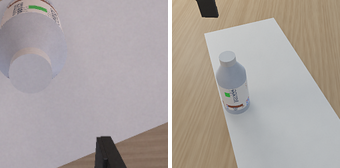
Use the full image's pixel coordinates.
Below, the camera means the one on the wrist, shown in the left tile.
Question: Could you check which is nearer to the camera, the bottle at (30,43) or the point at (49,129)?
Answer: the bottle at (30,43)

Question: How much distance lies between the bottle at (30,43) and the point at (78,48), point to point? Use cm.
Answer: 14.0 centimetres

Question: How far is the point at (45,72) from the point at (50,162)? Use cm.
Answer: 23.7 centimetres

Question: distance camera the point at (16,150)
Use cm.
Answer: 42.0 centimetres

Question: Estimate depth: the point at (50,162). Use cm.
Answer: 43.6 centimetres

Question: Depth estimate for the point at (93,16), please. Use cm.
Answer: 36.0 centimetres

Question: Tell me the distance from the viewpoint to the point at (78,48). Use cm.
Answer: 37.3 centimetres

